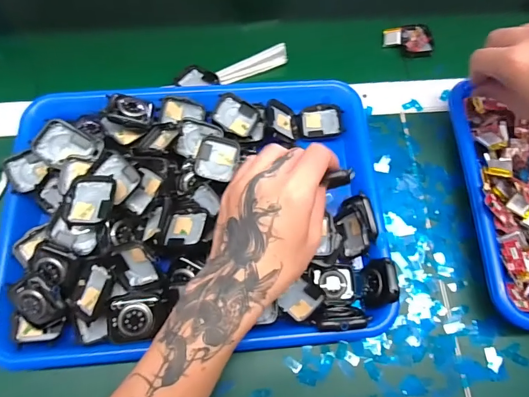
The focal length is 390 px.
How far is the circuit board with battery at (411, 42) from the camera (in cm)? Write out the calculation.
Opposite edges: (382, 41), (433, 41)
Physical span ≈ 6.1 cm
Span in pixels = 433 - 382 = 51 px
Distance from the camera = focal length * physical span / span in pixels = 390 * 6.1 / 51 = 46.6 cm
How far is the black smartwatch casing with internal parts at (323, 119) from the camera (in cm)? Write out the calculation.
Opposite edges: (299, 121), (341, 121)
Physical span ≈ 4.4 cm
Span in pixels = 341 - 299 = 42 px
Distance from the camera = focal length * physical span / span in pixels = 390 * 4.4 / 42 = 40.9 cm
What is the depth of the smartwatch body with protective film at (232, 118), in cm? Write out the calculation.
Opposite edges: (217, 104), (255, 126)
Physical span ≈ 4.3 cm
Span in pixels = sqrt((255 - 217)^2 + (126 - 104)^2) = 44 px
Distance from the camera = focal length * physical span / span in pixels = 390 * 4.3 / 44 = 38.1 cm
